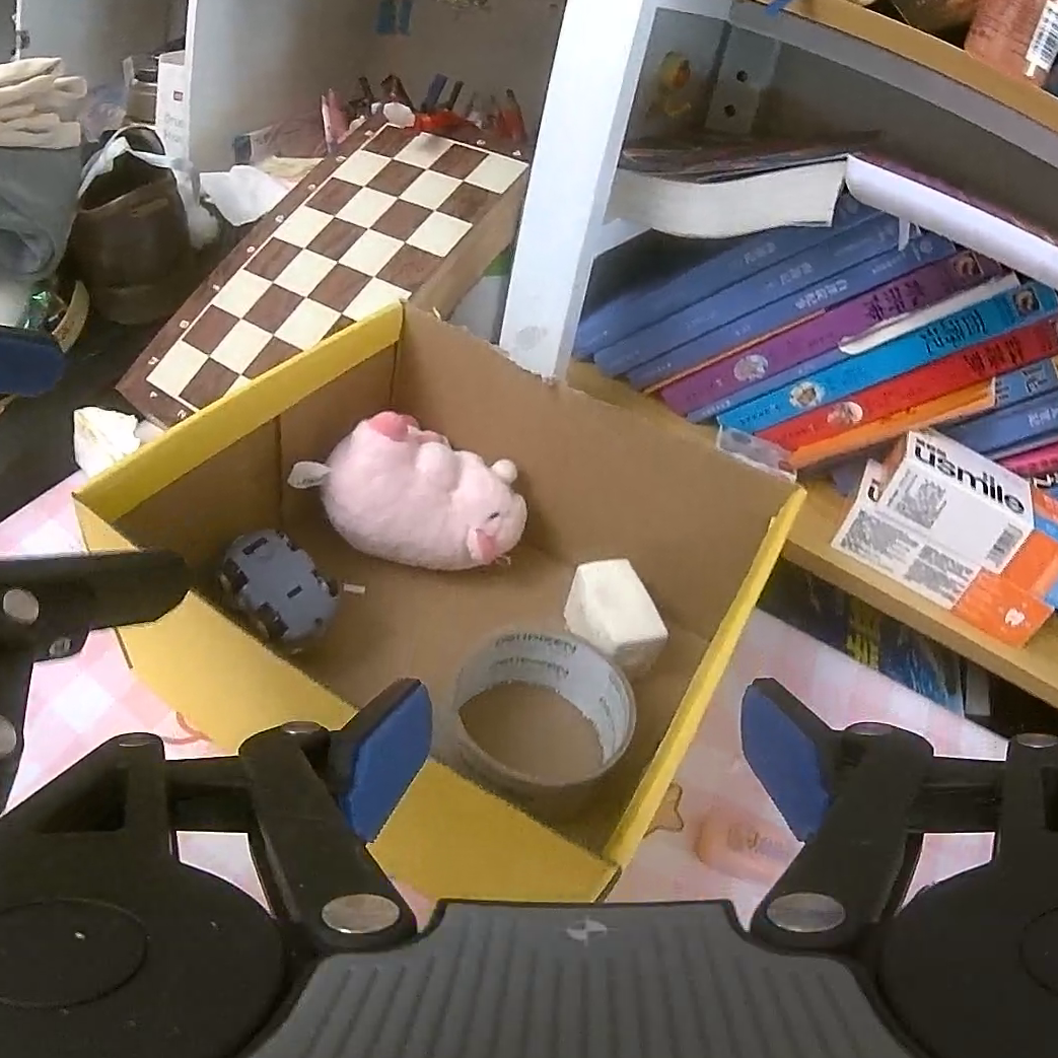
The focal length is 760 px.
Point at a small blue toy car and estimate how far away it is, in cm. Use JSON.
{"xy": [271, 581], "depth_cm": 32.7}
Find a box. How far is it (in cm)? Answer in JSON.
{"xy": [941, 517], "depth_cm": 39.7}
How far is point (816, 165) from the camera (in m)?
0.347
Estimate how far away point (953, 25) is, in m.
0.301
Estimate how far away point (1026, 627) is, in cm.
40.5
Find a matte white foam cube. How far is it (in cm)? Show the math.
Position in the image: (609, 614)
Endpoints: (574, 576), (663, 646)
Apparent size = sqrt((663 - 574)^2 + (646 - 576)^2) = 113 px
Physical size ≈ 5.8 cm
Depth = focal length * physical size / apparent size = 760 * 5.8 / 113 = 39.0 cm
